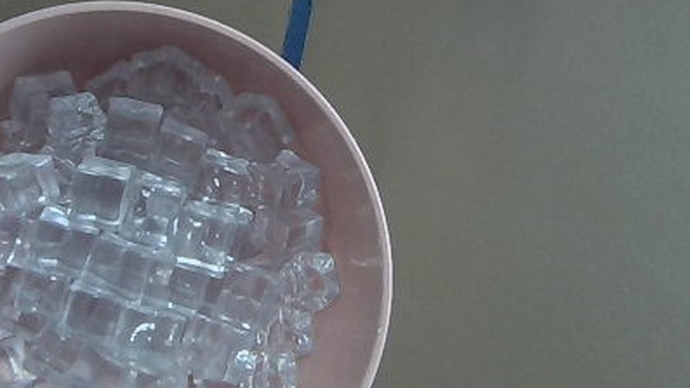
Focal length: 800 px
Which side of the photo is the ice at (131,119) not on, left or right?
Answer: right
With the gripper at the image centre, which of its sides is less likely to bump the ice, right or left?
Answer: right
